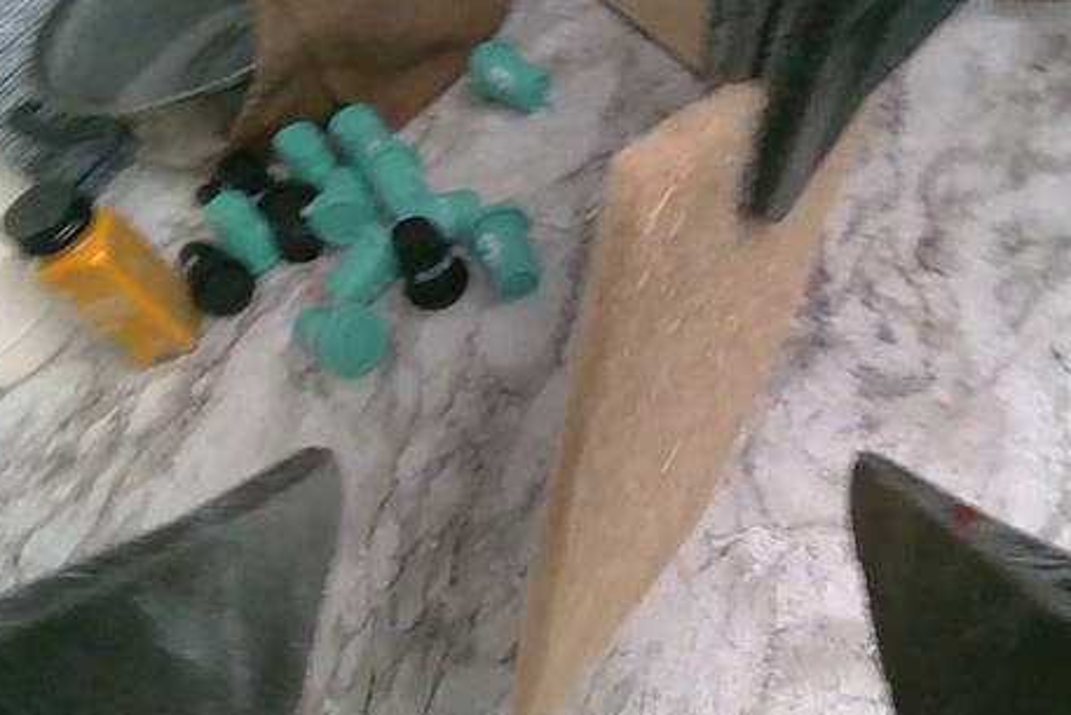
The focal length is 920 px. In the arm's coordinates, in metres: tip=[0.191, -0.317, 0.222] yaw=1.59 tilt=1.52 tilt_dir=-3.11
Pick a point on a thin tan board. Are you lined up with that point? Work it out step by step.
Thin tan board: at (662, 357)
Going straight down, the gripper lands at: (575, 491)
Gap right in the image ~ 0.016 m
Gap up in the image ~ 0.023 m
Image right, in the arm's axes = (cos(yaw), sin(yaw)) = (cos(1.59), sin(1.59)) = (-0.019, 1.000)
Image up, in the arm's axes = (-sin(yaw), cos(yaw)) = (-1.000, -0.019)
Move = gap right * image right + gap up * image up = 0.016 * (-0.019, 1.000) + 0.023 * (-1.000, -0.019) = (-0.023, 0.016) m
Target = tip + move = (0.191, -0.317) + (-0.023, 0.016) = (0.168, -0.301) m
Distance to move = sqrt((-0.023)**2 + 0.016**2) = 0.028 m
Lined up (within 0.02 m)? 0.028 >= 0.02, so no
